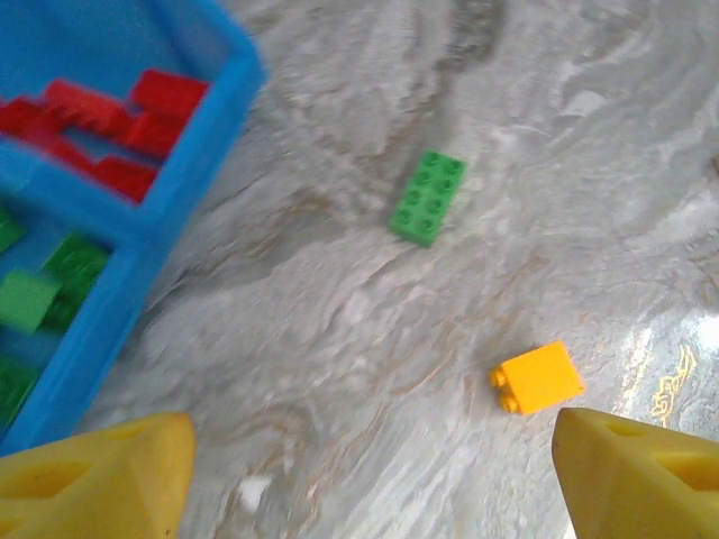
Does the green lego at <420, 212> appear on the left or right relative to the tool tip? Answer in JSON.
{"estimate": "right"}
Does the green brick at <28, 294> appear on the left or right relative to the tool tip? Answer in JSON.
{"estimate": "left"}
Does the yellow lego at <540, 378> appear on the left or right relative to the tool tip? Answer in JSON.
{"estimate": "right"}
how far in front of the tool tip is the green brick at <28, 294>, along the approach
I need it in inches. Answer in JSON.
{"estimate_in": 7.0}
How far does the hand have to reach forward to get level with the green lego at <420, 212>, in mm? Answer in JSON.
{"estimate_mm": 218}
